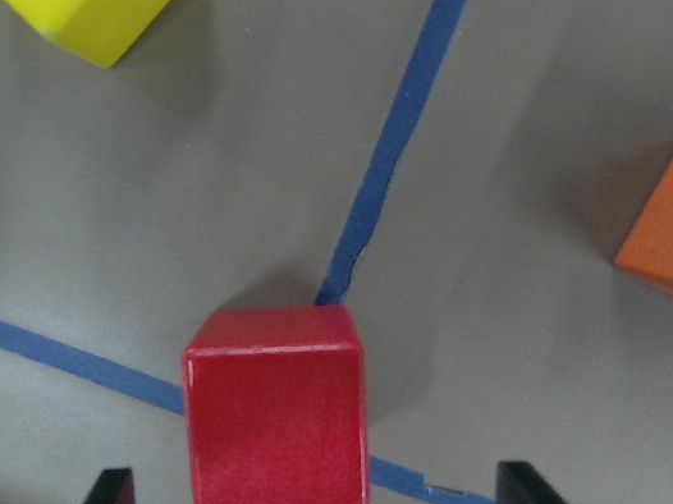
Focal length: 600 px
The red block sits 2.9 cm from the gripper's fingertips.
